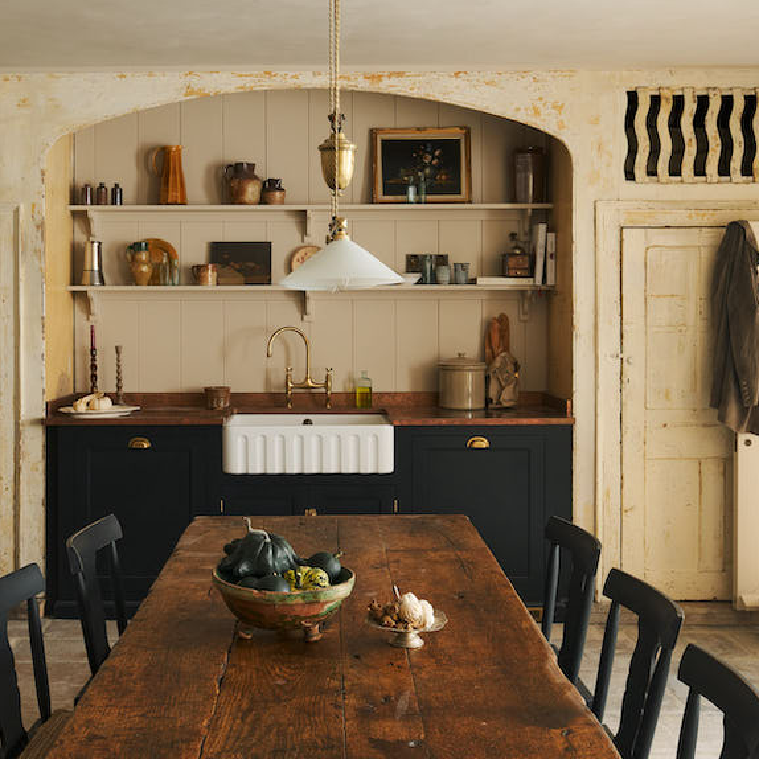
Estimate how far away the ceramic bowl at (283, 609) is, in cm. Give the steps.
Edge pixels: (212, 583), (353, 588)
Actual size ≈ 31.6 cm
Size in pixels = √((353 - 212)² + (588 - 583)²) = 141 px
Focal length ≈ 1020 px
Depth = focal length · actual size / size in pixels = 1020 · 31.6 / 141 = 228.6 cm
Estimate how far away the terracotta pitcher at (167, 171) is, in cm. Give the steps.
Edge pixels: (166, 145), (172, 205)
Actual size ≈ 34.0 cm
Size in pixels = √((172 - 166)² + (205 - 145)²) = 60 px
Depth = focal length · actual size / size in pixels = 1020 · 34.0 / 60 = 578.0 cm
